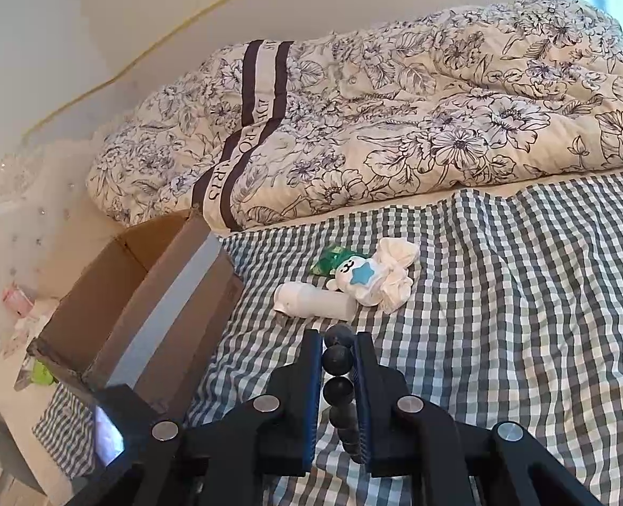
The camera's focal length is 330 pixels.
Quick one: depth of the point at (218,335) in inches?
16.7 inches.
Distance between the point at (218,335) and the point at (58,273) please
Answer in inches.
31.0 inches.
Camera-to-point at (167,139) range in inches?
34.8 inches.
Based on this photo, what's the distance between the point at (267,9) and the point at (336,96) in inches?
26.2 inches.
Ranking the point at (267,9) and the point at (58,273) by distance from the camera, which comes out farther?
The point at (267,9).
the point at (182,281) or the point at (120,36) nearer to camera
The point at (182,281).
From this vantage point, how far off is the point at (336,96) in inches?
29.5 inches.
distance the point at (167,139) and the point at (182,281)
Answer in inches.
27.2 inches.
